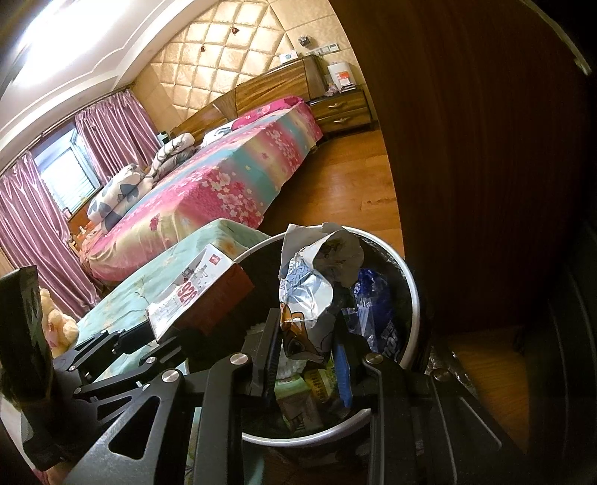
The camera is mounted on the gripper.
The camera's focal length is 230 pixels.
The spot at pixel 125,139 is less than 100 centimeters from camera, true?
No

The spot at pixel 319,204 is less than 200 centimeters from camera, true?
Yes

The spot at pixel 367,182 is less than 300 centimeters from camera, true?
Yes

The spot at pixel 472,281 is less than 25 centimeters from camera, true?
No

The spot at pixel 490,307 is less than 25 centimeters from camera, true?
No

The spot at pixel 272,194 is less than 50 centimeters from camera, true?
No

